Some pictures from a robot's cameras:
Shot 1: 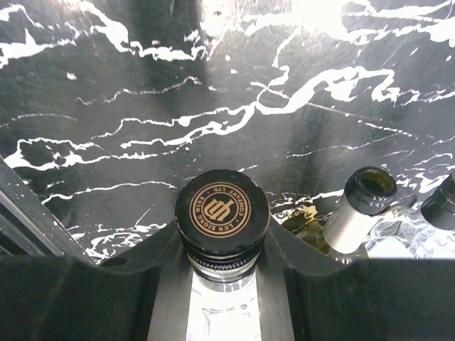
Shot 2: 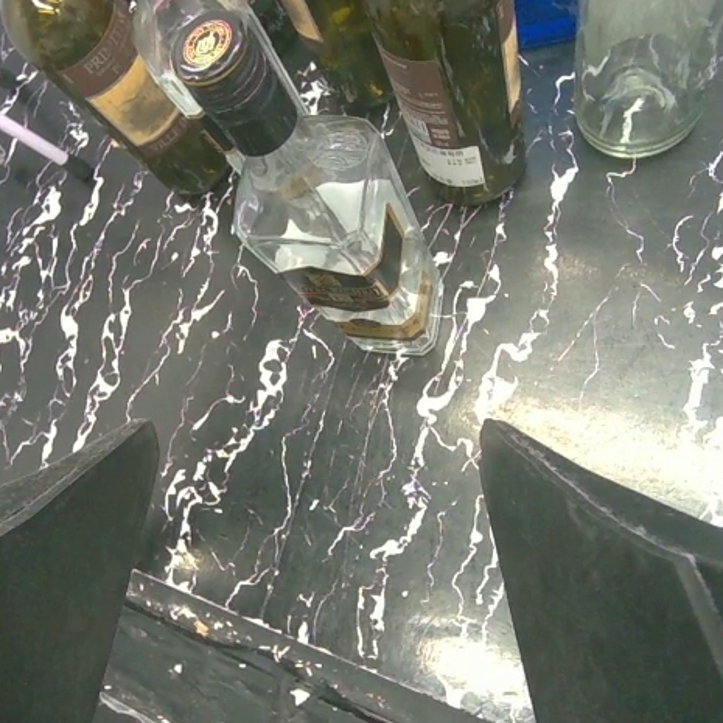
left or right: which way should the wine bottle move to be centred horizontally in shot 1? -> left
